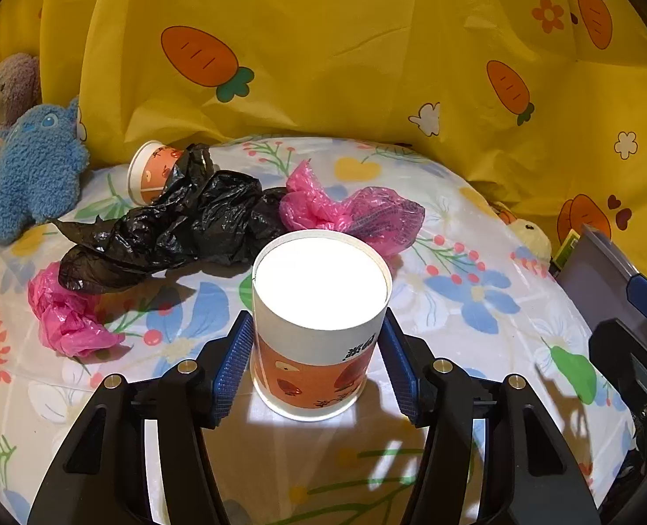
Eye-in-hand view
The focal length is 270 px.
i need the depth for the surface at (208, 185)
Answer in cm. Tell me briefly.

18 cm, roughly.

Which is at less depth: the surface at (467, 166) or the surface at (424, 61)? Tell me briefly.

Should be the surface at (424, 61).

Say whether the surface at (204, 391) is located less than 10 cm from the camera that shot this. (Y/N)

Y

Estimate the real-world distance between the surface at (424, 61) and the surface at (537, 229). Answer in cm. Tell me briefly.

Approximately 35 cm.

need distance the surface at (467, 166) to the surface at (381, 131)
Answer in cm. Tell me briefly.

approx 22 cm

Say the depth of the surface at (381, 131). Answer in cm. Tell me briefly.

About 37 cm.

